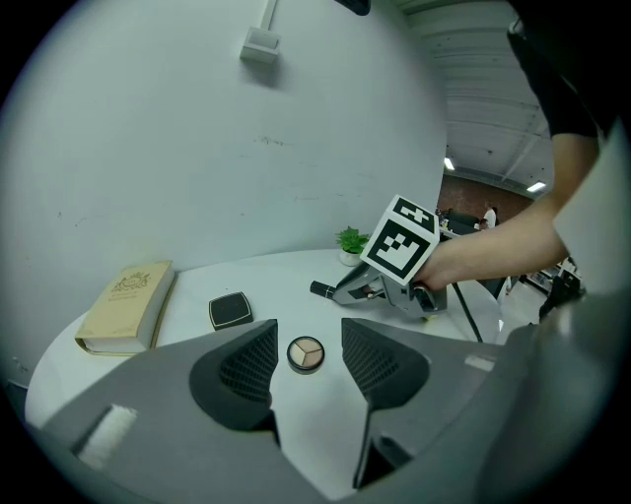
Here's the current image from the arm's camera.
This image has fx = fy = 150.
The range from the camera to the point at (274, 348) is 9 cm.
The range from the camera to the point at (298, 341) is 19 cm.
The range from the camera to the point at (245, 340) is 6 cm.
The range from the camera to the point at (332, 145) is 42 cm.
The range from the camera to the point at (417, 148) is 74 cm.
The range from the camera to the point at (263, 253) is 44 cm.
